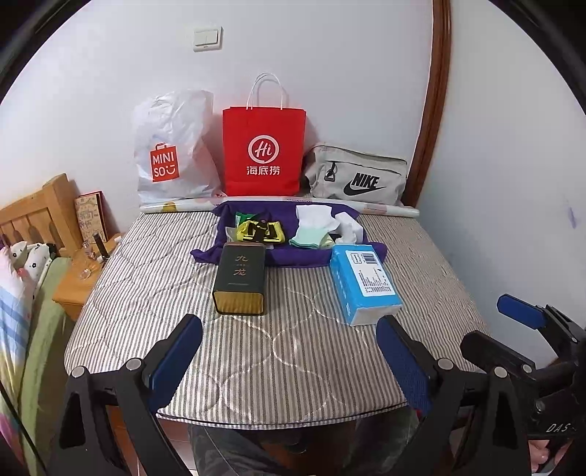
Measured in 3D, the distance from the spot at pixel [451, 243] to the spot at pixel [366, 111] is five hundred fifty-three millimetres.
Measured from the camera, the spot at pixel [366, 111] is six hundred thirty millimetres away.
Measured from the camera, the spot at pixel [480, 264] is five hundred twenty-two millimetres away.
